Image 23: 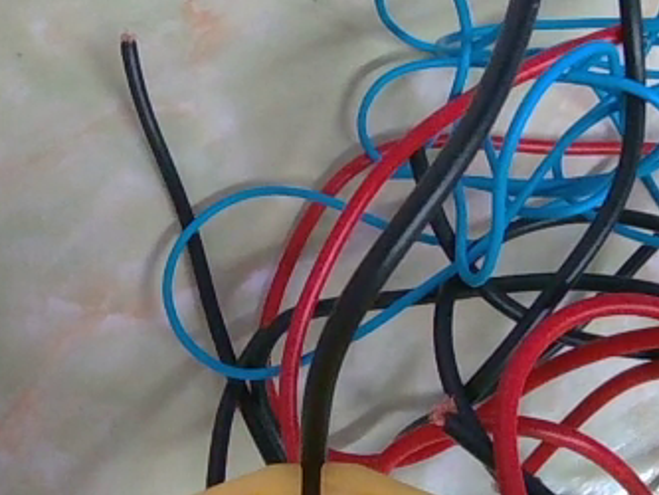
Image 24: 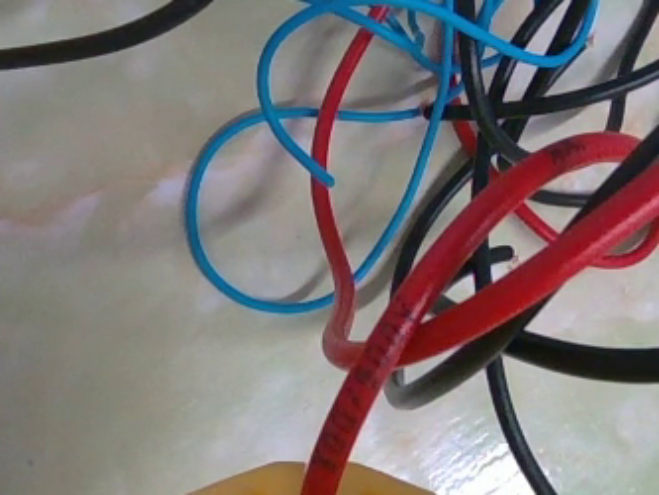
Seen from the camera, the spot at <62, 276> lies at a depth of 5.4 inches.
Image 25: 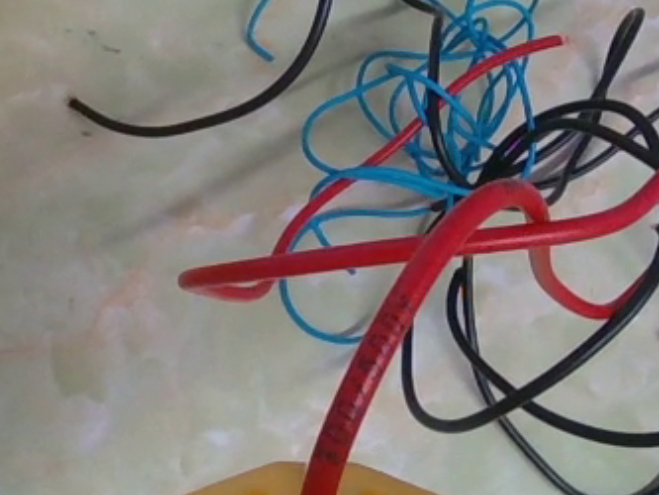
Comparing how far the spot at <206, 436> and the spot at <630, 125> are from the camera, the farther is the spot at <630, 125>.
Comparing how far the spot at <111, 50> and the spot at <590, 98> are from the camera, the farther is the spot at <590, 98>.
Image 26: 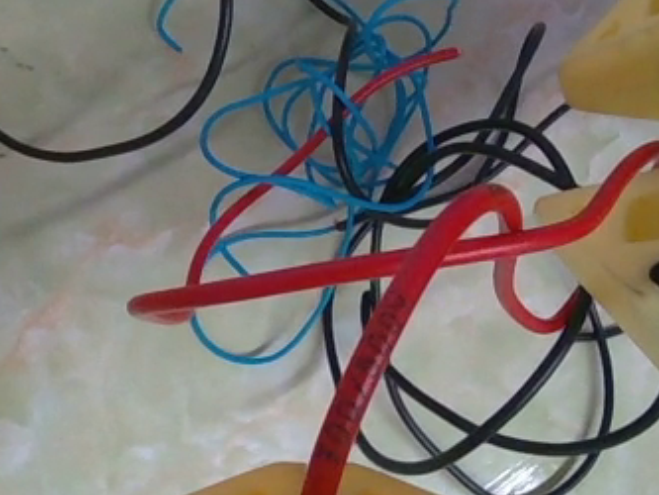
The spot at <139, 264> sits 9.5 inches from the camera.
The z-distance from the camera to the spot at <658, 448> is 11.4 inches.
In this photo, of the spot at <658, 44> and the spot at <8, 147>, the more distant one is the spot at <8, 147>.
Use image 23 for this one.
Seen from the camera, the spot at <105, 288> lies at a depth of 6.2 inches.
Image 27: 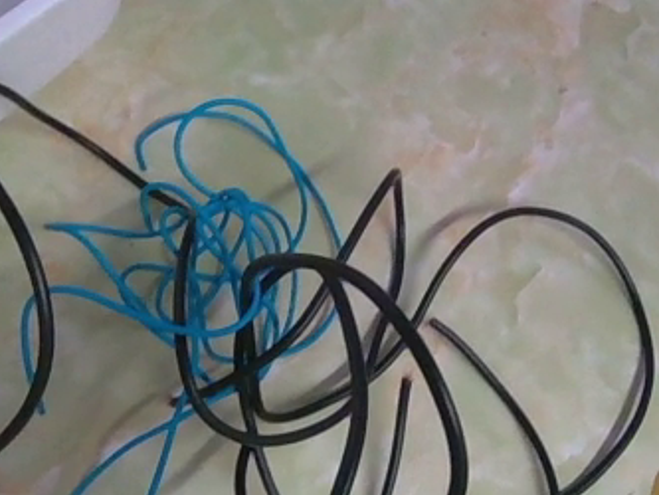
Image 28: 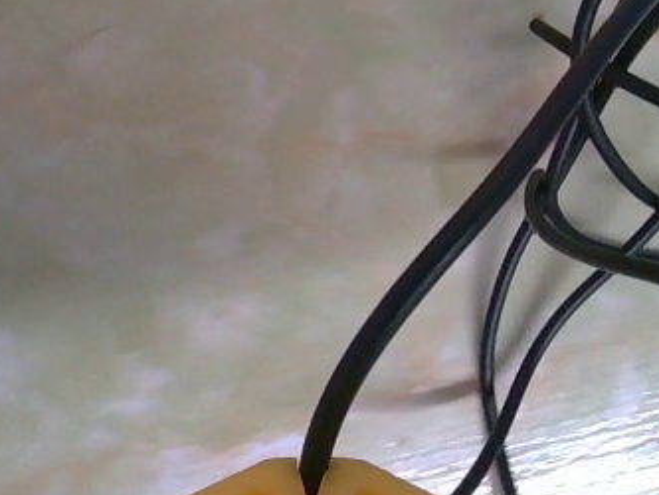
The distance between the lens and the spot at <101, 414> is 6.7 inches.
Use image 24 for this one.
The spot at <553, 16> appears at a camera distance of 7.2 inches.
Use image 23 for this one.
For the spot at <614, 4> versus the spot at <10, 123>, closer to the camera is the spot at <10, 123>.
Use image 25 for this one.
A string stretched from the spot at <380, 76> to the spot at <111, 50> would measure 3.5 inches.
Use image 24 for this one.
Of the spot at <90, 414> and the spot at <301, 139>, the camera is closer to the spot at <90, 414>.
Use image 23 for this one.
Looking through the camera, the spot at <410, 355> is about 6.7 inches away.
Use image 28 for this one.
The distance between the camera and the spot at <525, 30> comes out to 6.9 inches.
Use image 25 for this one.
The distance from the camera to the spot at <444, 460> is 9.5 inches.
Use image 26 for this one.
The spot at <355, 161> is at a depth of 10.4 inches.
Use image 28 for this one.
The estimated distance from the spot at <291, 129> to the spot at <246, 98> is 0.5 inches.
